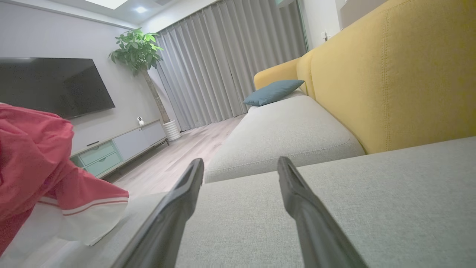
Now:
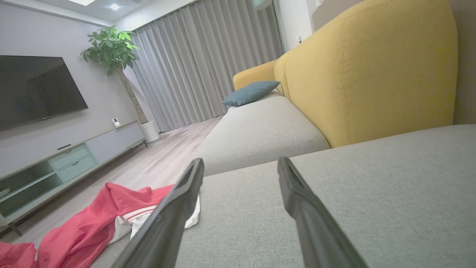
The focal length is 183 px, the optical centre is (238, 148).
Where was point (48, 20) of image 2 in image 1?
[79, 24]
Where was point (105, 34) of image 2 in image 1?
[131, 36]
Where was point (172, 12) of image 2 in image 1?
[194, 13]
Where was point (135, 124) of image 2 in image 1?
[158, 123]
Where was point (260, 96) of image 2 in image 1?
[282, 96]
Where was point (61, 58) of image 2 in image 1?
[91, 59]
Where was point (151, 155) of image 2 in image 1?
[172, 153]
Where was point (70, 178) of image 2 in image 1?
[98, 173]
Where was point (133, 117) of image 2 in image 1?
[156, 116]
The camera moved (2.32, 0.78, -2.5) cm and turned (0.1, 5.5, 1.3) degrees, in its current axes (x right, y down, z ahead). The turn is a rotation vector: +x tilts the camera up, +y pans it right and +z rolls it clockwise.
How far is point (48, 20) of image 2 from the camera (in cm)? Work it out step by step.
Same point in image 1: (79, 24)
Lens distortion: too large to triangulate
Depth by eye ≈ 227.7 cm
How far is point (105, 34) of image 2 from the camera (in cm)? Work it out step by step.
Same point in image 1: (131, 36)
Lens distortion: small
With the camera's turn undone = (131, 36) rotated by (-0.1, -5.5, -1.3) degrees = (103, 32)
Shift in x = 103 - 105 = -2 px, too small to triangulate
Depth by eye ≈ 277.7 cm
